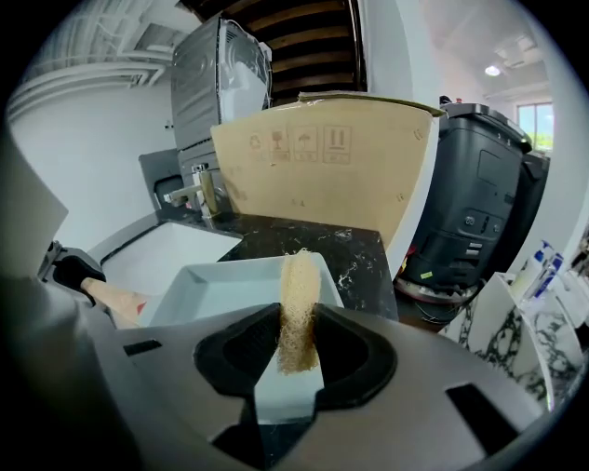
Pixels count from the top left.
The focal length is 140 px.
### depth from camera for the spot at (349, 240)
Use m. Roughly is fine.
That's 0.28 metres.

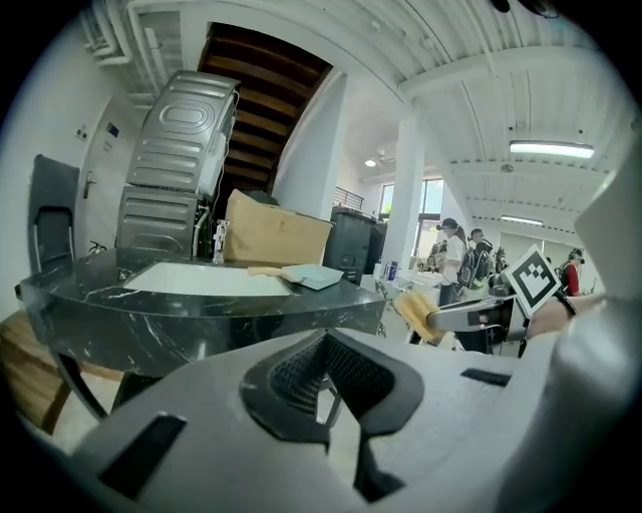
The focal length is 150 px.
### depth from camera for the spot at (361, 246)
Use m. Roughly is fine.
That's 1.53 metres.

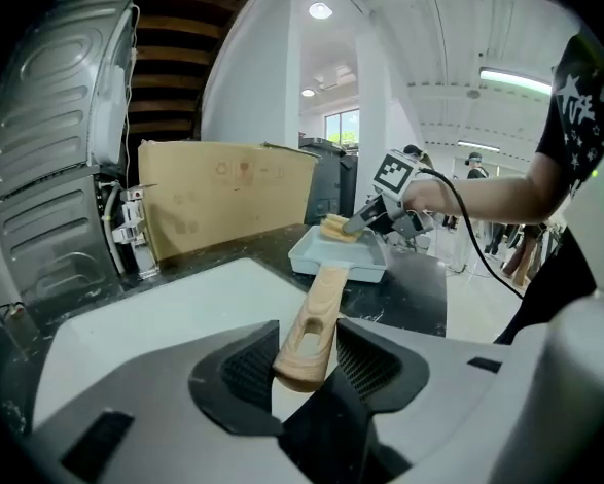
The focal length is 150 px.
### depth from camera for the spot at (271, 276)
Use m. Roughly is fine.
That's 0.28 metres.

